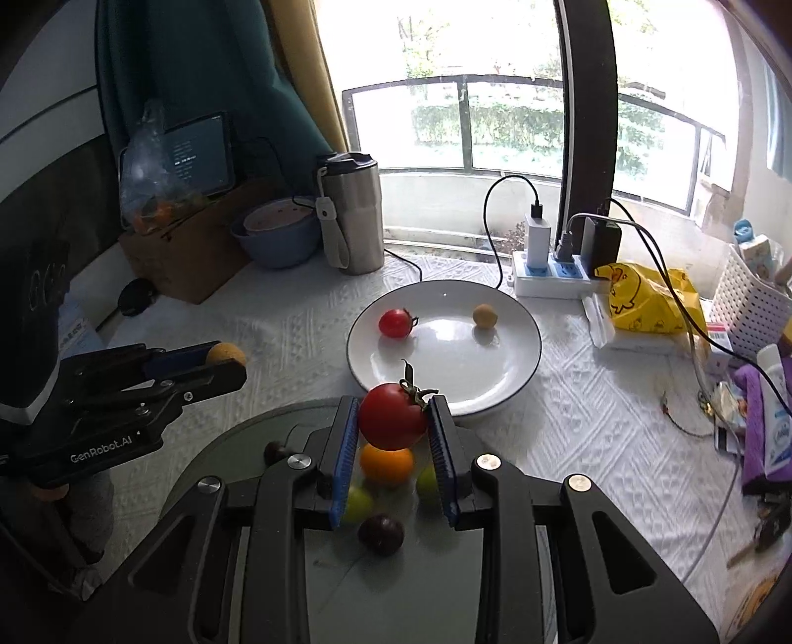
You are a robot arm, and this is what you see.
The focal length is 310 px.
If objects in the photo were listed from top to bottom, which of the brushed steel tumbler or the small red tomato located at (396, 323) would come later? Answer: the small red tomato
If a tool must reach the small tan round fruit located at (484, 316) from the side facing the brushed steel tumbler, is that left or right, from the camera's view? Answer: left
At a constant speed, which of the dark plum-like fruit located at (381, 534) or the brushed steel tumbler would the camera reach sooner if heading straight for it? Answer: the dark plum-like fruit
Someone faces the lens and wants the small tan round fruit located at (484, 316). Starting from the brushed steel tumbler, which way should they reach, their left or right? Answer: left
